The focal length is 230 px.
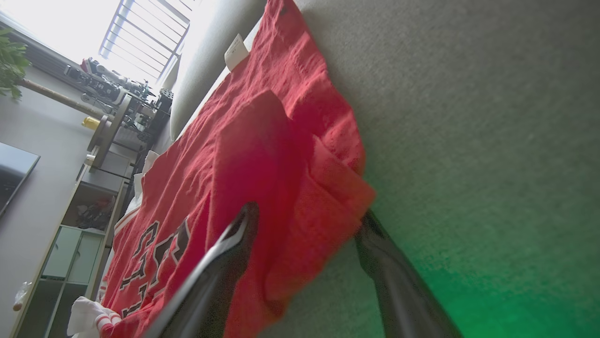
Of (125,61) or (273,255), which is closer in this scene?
(273,255)

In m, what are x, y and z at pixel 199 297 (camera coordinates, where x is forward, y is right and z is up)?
(0.065, -0.028, -0.036)

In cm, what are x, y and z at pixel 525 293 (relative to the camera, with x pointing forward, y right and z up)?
(6.2, 6.3, -3.5)

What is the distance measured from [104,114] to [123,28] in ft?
3.843

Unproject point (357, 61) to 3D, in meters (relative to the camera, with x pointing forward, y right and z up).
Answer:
(0.125, 0.031, 0.058)

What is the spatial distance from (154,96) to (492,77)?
2979 mm

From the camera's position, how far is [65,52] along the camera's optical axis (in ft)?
9.096

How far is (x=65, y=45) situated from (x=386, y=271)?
425.1 cm

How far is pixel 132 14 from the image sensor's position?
8.931ft

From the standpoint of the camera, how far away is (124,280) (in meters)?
0.227

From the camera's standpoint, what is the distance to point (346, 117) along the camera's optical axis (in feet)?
0.353

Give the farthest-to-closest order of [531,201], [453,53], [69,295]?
[69,295], [453,53], [531,201]

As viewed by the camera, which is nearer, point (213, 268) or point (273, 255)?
point (213, 268)

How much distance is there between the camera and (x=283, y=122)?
10.4 cm

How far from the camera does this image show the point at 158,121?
2.529 m

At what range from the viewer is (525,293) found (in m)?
0.062

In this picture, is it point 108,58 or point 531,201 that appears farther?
point 108,58

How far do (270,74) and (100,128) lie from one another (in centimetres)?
304.6

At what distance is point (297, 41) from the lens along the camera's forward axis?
6.33 inches

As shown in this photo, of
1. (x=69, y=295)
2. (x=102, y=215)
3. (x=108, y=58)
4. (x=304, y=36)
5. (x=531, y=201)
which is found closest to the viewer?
(x=531, y=201)

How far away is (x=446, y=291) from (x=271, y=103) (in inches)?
3.71

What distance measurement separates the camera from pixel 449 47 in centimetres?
9.3

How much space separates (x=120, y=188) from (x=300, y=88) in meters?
2.794
